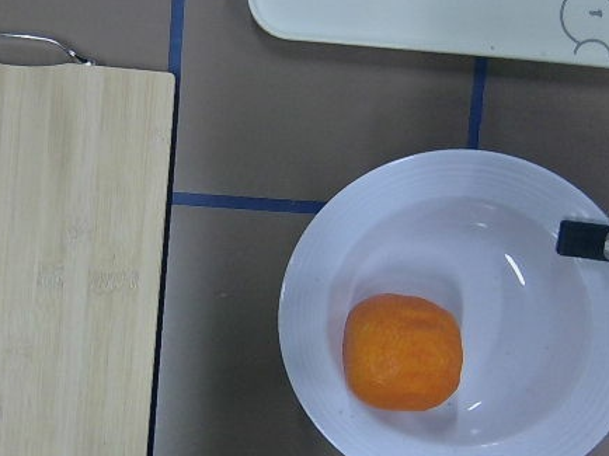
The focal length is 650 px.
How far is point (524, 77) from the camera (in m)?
0.518
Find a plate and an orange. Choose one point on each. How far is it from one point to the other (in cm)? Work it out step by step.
Plate: at (453, 228), depth ≈ 49.5 cm
Orange: at (400, 340), depth ≈ 47.1 cm
Offset across the image ≈ 9.5 cm
Depth offset = 49.5 - 47.1 = 2.4 cm
Total distance = sqrt(offset across the image^2 + depth offset^2) = sqrt(9.5^2 + 2.4^2) = 9.8 cm
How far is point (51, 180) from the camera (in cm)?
48.8
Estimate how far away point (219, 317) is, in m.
0.519
